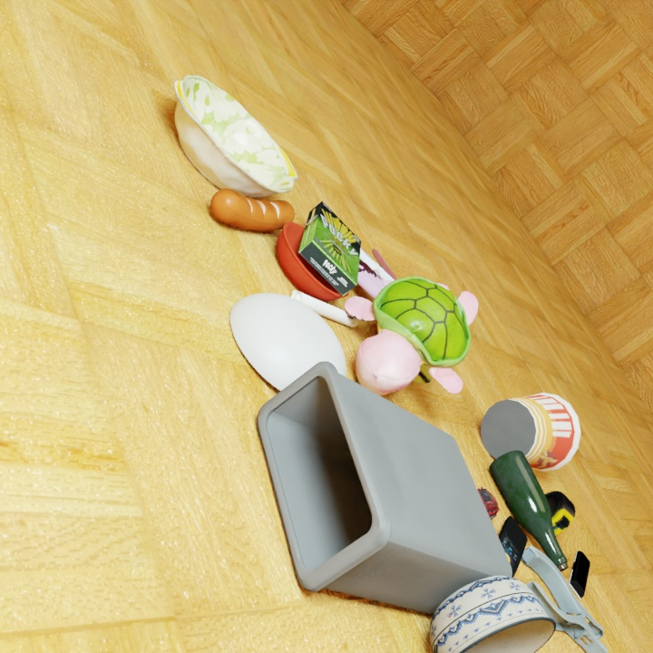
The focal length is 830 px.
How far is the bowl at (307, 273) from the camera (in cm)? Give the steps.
Opposite edges: (286, 222), (331, 302)
Physical size ≈ 11.8 cm
Size in pixels = √((331 − 286)² + (302 − 222)²) = 92 px
Distance = focal length × physical size / size in pixels = 830 × 11.8 / 92 = 106.5 cm
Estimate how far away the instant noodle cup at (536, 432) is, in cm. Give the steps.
Opposite edges: (479, 432), (581, 432)
Physical size ≈ 15.7 cm
Size in pixels = 581 − 479 = 102 px
Distance = focal length × physical size / size in pixels = 830 × 15.7 / 102 = 127.8 cm
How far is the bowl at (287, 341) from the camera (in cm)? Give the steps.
Opposite edges: (235, 341), (339, 341)
Physical size ≈ 11.1 cm
Size in pixels = 339 − 235 = 104 px
Distance = focal length × physical size / size in pixels = 830 × 11.1 / 104 = 88.6 cm
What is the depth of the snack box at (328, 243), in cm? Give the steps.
Opposite edges: (304, 226), (357, 279)
Physical size ≈ 9.9 cm
Size in pixels = √((357 − 304)² + (279 − 226)²) = 75 px
Distance = focal length × physical size / size in pixels = 830 × 9.9 / 75 = 109.6 cm
